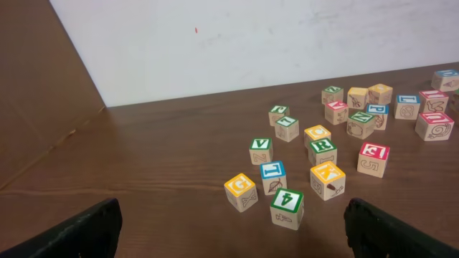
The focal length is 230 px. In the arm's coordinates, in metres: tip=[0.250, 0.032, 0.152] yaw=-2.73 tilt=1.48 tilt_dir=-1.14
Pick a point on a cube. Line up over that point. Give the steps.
Cube: pixel (327, 175)
Going straight down, the gripper lands: below the picture
Gap right in the picture ≈ 0.092 m
Gap up in the picture ≈ 0.143 m
Picture right, in the arm's axes = (cos(yaw), sin(yaw)) = (cos(-2.73), sin(-2.73)) = (-0.916, -0.400)
Picture up, in the arm's axes = (-sin(yaw), cos(yaw)) = (0.400, -0.916)
Move = gap right * picture right + gap up * picture up = 0.092 * (-0.916, -0.400) + 0.143 * (0.400, -0.916) = (-0.027, -0.168) m
New position = tip + move = (0.250, 0.032) + (-0.027, -0.168) = (0.223, -0.136) m
Length of the move = sqrt((-0.027)^2 + (-0.168)^2) = 0.170 m
Already lined up (within 0.02 m)? 0.170 >= 0.02, so no
